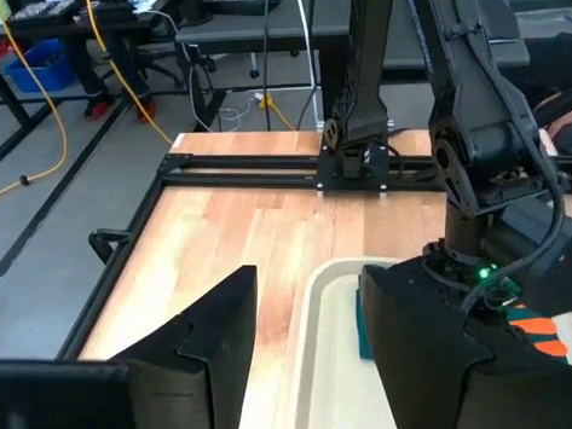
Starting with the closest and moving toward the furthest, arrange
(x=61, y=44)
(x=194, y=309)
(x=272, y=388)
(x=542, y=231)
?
1. (x=194, y=309)
2. (x=542, y=231)
3. (x=272, y=388)
4. (x=61, y=44)

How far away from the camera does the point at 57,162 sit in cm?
230.8

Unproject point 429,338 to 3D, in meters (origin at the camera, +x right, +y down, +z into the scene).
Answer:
(0.025, 0.022, 0.069)

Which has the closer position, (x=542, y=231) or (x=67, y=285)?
(x=542, y=231)

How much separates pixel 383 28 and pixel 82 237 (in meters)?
1.783

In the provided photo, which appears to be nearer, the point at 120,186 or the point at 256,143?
the point at 256,143

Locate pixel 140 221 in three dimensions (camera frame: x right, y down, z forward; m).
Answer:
(-0.260, 0.013, 0.684)

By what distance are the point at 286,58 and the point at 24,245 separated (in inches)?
80.87

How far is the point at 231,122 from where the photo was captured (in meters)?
2.307

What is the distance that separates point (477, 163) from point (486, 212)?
41 mm

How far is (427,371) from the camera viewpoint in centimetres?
7.1

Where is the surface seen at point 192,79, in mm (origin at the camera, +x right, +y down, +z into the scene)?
(-507, -733, 2096)

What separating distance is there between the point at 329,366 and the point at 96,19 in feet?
5.810

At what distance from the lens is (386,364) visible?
9.0 cm

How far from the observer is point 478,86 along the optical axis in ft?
1.098

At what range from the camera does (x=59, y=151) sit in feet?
7.836

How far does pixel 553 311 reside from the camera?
31.3 cm

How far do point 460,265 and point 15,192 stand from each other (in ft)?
8.159

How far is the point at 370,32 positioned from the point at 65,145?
2.475 meters

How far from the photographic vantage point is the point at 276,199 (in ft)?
2.308

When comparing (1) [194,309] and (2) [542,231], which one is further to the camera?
(2) [542,231]

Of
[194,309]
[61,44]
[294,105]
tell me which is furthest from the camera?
[61,44]

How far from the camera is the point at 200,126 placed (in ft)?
7.605
